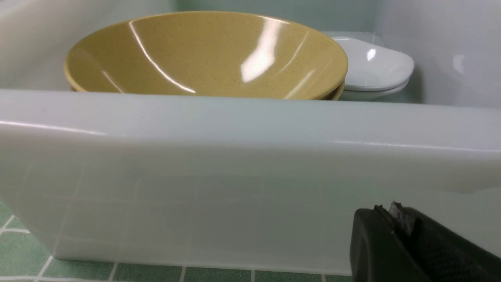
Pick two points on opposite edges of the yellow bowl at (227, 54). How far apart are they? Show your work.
True span ≈ 22.3 cm
Opposite edges: (71, 49), (346, 58)
Apparent span = √((346 - 71)² + (58 - 49)²) = 275 px
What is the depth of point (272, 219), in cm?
18.2
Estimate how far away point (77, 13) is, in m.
0.308
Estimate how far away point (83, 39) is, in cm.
29.5
